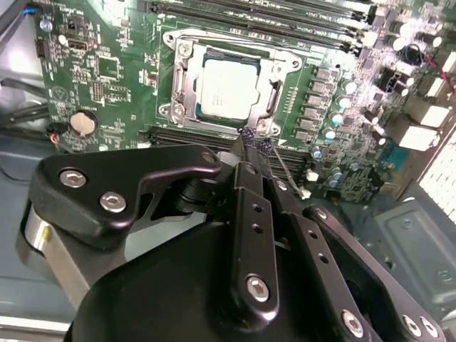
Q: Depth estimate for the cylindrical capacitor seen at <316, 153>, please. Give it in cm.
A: It's about 24.3 centimeters away.
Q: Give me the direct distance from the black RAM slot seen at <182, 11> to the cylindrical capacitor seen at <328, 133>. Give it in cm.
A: The distance is about 14.5 centimeters.
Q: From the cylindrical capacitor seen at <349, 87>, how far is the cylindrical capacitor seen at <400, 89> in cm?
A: The distance is about 3.8 centimeters.
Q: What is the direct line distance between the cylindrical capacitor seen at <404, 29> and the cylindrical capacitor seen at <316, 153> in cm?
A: I'd say 10.6 centimeters.
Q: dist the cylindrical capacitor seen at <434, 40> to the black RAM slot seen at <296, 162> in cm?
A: My estimate is 13.0 centimeters.
